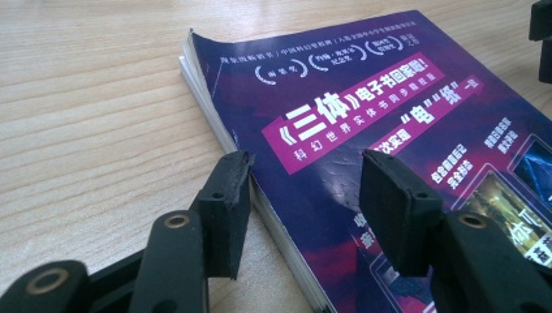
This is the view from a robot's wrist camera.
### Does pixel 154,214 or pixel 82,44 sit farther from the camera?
Pixel 82,44.

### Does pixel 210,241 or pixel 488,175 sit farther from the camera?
Pixel 488,175.

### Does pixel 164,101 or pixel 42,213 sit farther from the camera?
Pixel 164,101.

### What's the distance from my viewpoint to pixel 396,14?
The depth is 20.5 centimetres.

